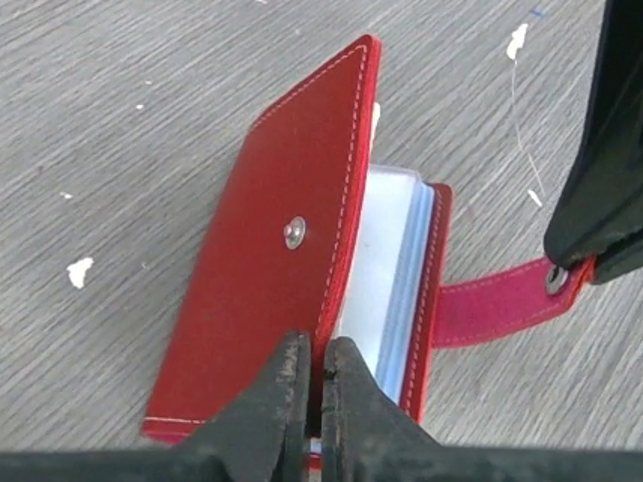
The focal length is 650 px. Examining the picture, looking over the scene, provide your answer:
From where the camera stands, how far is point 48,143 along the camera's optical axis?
0.218 m

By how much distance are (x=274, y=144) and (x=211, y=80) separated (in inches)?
2.82

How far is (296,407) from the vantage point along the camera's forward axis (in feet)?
0.324

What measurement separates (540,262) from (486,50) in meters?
0.172

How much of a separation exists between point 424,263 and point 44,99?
0.141 metres

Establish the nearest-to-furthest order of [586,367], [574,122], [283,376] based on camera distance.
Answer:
[283,376]
[586,367]
[574,122]

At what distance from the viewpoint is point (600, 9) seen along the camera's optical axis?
355 mm

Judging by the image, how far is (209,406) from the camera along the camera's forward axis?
160 millimetres

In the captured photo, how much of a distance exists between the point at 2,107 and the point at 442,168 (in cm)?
16.5

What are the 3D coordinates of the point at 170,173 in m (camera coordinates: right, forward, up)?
(-0.053, 0.228, 0.023)

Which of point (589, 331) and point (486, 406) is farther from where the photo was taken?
point (589, 331)

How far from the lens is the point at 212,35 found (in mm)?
261

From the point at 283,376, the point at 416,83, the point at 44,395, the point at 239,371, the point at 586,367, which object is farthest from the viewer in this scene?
the point at 416,83

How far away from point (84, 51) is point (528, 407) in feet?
0.675

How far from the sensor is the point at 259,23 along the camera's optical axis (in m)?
0.272

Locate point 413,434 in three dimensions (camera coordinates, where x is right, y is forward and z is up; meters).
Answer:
(0.012, 0.086, -0.026)

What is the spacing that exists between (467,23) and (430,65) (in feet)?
0.130

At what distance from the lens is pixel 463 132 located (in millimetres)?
281

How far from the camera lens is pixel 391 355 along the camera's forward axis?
0.175 m

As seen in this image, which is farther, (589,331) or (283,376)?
(589,331)

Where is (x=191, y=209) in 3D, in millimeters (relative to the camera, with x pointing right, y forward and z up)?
(-45, 224, 11)

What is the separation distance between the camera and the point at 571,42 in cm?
33.3
